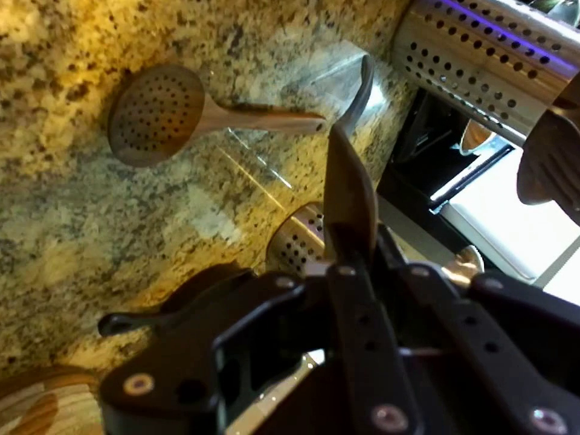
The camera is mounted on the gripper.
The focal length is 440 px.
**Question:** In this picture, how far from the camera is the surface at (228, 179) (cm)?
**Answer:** about 44.9 centimetres

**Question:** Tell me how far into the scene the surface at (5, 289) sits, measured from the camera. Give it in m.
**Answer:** about 0.335 metres

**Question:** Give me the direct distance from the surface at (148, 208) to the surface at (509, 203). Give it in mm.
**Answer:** about 609 millimetres

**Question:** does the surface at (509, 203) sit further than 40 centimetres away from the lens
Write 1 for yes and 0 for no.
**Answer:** 1

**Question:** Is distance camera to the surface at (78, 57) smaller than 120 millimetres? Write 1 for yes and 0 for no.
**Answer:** 0

